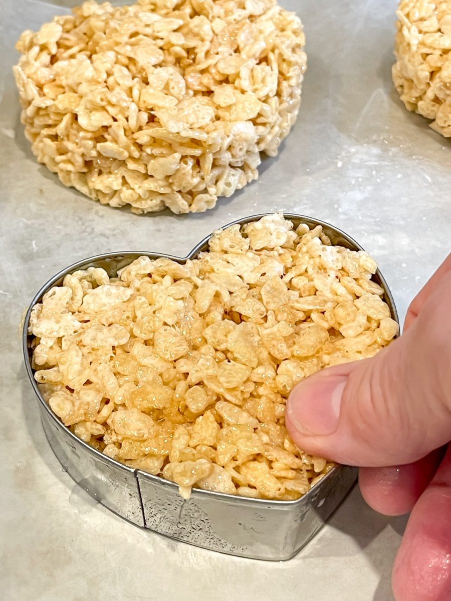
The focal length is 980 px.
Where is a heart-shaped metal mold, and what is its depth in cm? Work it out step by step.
Location: (202, 508)
Edge pixels: (37, 294), (286, 559)
Span in pixels = √((286 − 37)² + (559 − 294)²) = 364 px
Actual span ≈ 8.2 cm
Distance from the camera = focal length × actual span ÷ span in pixels = 980 × 8.2 ÷ 364 = 22.1 cm
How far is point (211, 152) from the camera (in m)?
0.278
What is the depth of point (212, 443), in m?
0.210
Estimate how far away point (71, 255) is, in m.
0.293
